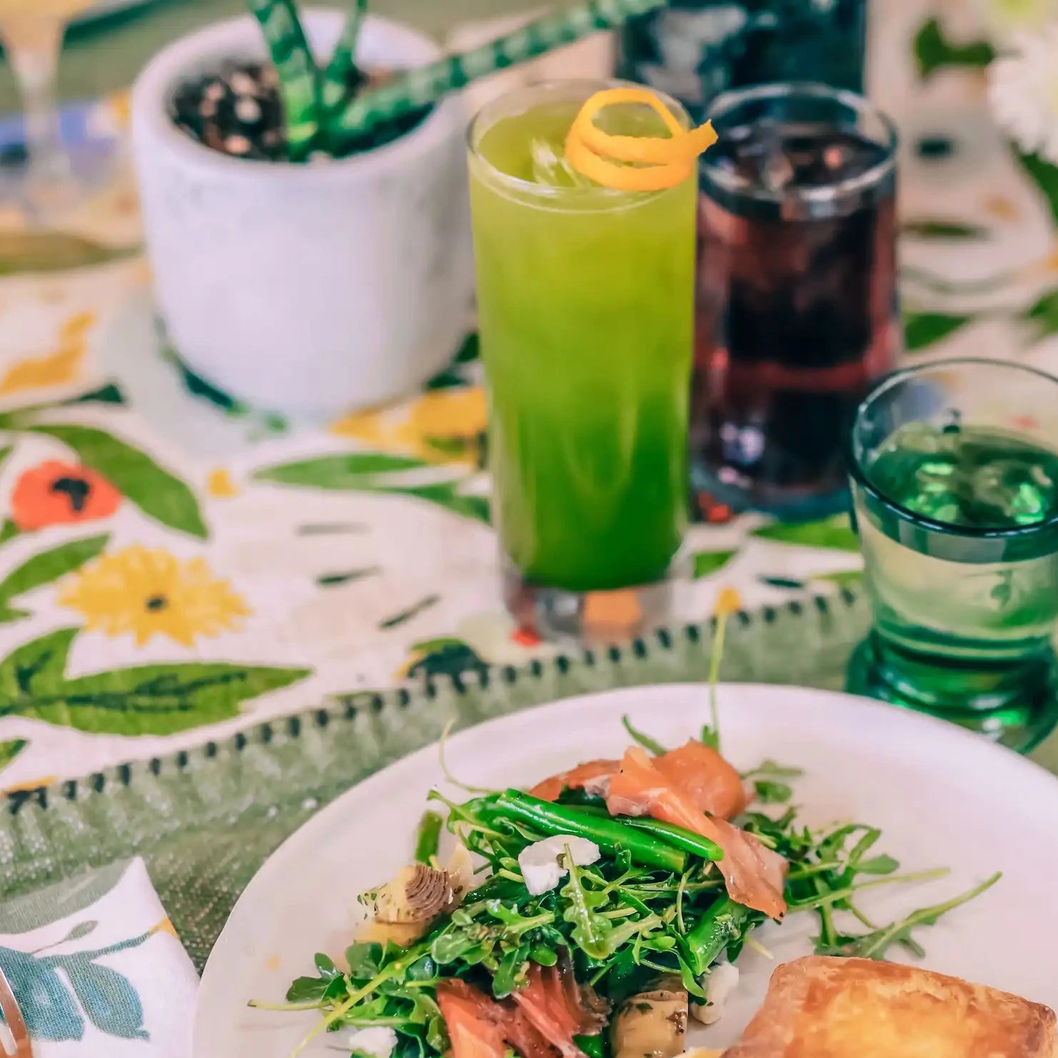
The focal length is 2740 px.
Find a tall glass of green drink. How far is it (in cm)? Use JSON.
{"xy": [583, 362], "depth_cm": 75.6}
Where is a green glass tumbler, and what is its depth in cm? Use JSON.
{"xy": [971, 539], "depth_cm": 72.2}
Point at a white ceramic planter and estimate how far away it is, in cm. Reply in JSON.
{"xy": [306, 239], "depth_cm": 81.0}
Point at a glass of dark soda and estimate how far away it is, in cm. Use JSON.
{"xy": [793, 293], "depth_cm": 80.7}
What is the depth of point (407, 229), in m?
0.825
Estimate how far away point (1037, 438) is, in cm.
77.1
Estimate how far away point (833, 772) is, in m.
0.746
